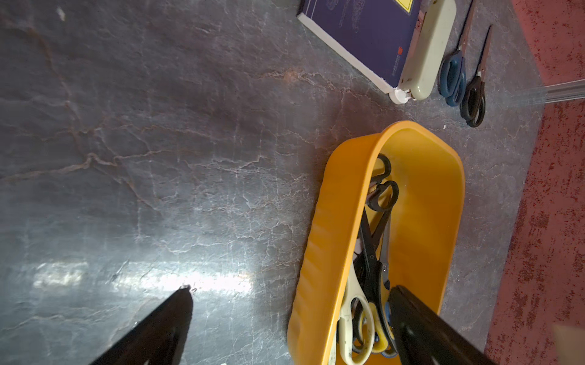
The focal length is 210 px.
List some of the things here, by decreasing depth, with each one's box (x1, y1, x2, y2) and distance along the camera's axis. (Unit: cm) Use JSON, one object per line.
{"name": "black-handled scissors", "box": [460, 26, 492, 127], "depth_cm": 34.1}
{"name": "blue-handled scissors", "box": [438, 0, 476, 106], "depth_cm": 30.0}
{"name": "yellow plastic bin", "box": [287, 121, 465, 365], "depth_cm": 24.2}
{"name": "dark blue book", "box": [298, 0, 421, 93], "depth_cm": 21.1}
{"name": "yellow-handled scissors", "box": [338, 262, 375, 365], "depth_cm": 20.4}

